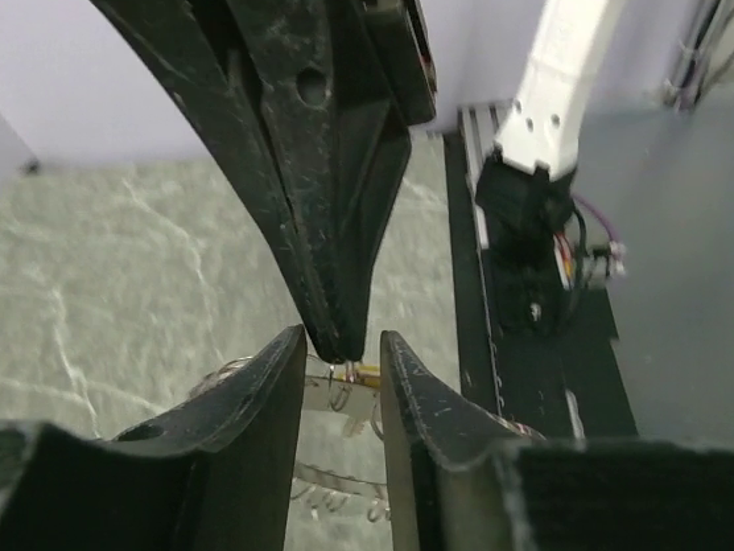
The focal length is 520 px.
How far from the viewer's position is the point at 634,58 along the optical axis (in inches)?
27.67

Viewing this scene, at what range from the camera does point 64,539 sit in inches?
1.46

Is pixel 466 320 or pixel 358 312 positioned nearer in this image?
pixel 358 312

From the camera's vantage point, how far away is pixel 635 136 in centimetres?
68.6

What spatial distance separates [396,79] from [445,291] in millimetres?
439

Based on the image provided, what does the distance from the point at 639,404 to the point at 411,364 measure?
43.7cm

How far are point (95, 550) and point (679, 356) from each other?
1.817ft

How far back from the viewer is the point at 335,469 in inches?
18.61

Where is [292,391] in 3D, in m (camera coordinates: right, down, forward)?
(-0.017, 0.027, 0.120)

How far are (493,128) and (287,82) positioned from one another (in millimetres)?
673

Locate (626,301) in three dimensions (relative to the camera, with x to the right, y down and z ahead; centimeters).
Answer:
(26.9, 2.7, 53.4)

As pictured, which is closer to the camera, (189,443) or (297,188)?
(189,443)

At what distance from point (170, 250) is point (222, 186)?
12.5cm

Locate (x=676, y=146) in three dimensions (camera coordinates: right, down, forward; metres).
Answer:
(0.399, -0.167, 0.664)

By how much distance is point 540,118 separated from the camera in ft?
1.433

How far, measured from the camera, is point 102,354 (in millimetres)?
591

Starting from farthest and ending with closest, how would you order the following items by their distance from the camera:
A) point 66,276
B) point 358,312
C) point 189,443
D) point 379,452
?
point 66,276
point 379,452
point 358,312
point 189,443

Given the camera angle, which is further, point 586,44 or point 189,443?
point 586,44

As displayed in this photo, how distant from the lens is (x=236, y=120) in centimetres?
12.4

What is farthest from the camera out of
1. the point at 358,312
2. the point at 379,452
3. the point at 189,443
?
the point at 379,452

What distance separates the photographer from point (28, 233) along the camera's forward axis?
0.744 meters

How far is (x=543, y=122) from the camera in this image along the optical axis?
43.6cm

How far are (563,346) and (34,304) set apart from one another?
63.8 centimetres
